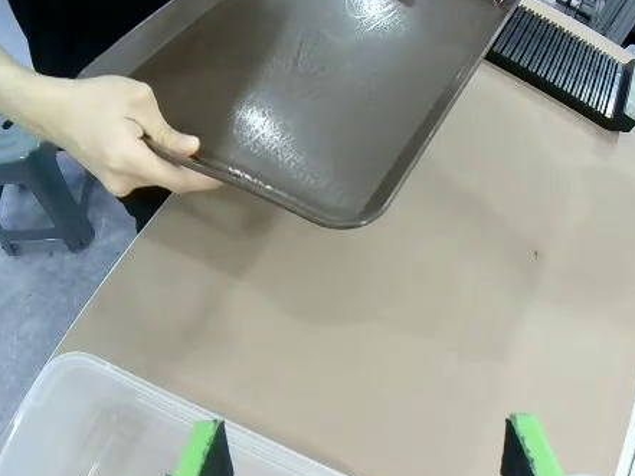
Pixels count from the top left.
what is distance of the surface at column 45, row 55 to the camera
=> 58.0 centimeters
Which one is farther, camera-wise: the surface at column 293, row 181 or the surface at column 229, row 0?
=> the surface at column 229, row 0
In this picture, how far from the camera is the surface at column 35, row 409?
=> 36.3 centimeters
